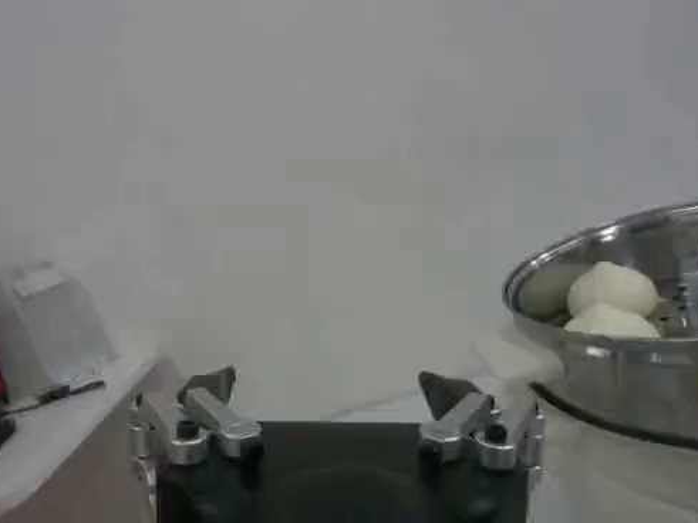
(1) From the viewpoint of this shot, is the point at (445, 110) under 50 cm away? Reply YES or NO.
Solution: NO.
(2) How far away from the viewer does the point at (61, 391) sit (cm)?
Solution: 67 cm.
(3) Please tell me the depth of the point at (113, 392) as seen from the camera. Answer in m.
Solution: 0.64 m.
